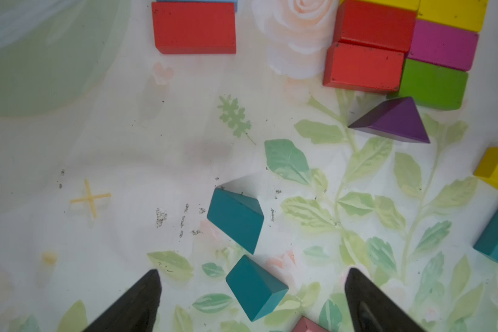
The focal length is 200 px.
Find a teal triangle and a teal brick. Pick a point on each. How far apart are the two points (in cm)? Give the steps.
Teal triangle: pixel (235, 218), depth ~ 16.5 cm
Teal brick: pixel (256, 288), depth ~ 18.1 cm
Difference in the image plane ~ 6.3 cm
Depth difference = 18.1 - 16.5 = 1.6 cm
Straight-line distance = sqrt(difference in the image plane**2 + depth difference**2) = sqrt(6.3**2 + 1.6**2) = 6.5 cm
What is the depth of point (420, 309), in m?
0.221
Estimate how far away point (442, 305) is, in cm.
22.3
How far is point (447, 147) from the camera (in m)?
0.200
